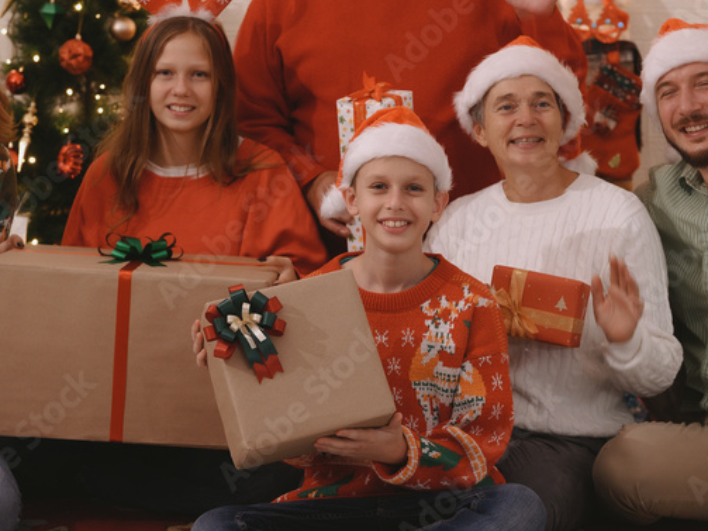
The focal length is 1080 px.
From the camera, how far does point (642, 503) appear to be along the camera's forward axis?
2.63 m

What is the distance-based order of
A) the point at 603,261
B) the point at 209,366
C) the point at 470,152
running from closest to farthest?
the point at 209,366
the point at 603,261
the point at 470,152

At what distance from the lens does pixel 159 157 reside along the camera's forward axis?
2933mm

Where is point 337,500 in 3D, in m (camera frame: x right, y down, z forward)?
(-0.04, 0.50, 2.33)

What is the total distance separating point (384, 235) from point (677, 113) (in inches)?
37.2

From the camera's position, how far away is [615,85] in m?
3.88

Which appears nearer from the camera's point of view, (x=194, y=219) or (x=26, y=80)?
(x=194, y=219)

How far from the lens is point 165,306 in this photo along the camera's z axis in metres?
2.44

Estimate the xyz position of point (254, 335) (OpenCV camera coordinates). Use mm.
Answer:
(-189, 133, 2050)

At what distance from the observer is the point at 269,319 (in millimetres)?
2062

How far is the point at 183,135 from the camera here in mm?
2912

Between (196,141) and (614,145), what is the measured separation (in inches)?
66.8

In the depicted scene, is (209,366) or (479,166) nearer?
(209,366)

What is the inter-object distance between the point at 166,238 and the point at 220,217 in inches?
7.8

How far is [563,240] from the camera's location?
267 cm

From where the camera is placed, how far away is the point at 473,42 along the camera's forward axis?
322 centimetres

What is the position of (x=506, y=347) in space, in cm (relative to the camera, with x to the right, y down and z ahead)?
(33, 18, 234)

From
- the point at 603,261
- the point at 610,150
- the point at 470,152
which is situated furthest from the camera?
the point at 610,150

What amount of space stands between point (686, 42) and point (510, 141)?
526 mm

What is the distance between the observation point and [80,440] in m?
2.64

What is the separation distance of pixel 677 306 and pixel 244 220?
1.17 m

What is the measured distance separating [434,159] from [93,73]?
177cm
